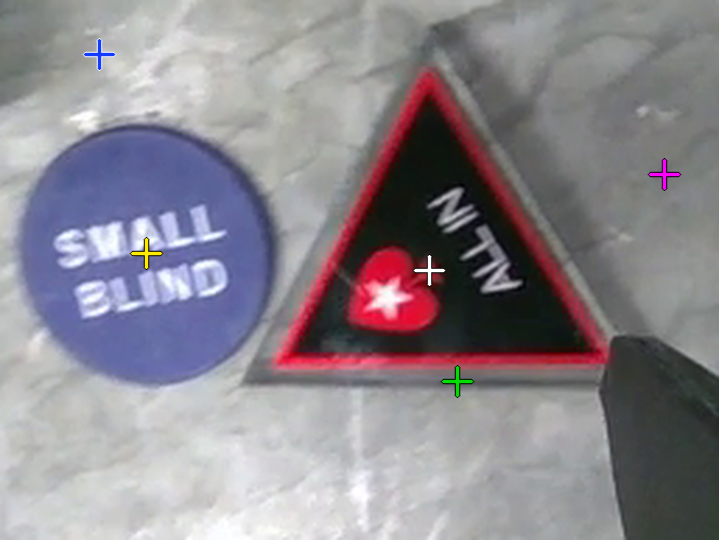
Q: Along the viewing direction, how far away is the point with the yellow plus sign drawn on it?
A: 220 mm
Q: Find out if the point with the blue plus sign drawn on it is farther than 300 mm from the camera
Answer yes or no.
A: No
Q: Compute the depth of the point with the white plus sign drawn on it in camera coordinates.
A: 208 mm
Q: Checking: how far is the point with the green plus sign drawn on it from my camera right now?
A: 215 mm
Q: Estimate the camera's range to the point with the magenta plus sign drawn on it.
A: 205 mm
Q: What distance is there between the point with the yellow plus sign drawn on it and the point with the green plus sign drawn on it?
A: 60 mm
